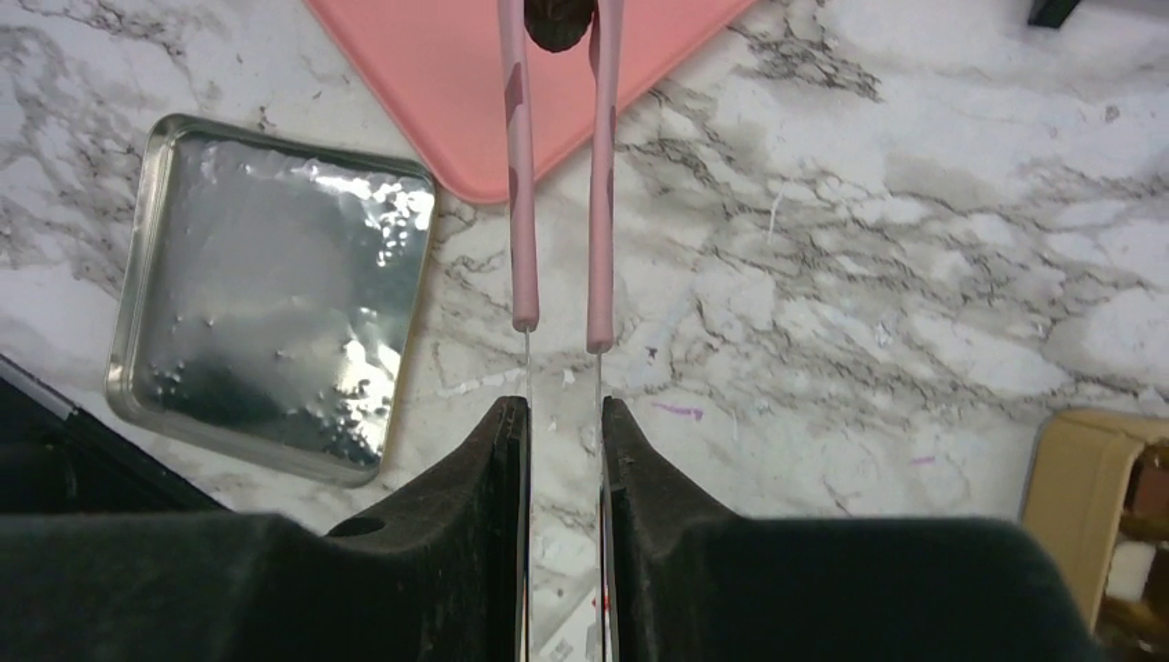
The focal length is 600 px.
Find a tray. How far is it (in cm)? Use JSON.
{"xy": [281, 226], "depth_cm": 34.3}
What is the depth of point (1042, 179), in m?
0.284
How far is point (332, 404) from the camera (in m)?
0.342
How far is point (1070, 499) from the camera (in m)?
0.257
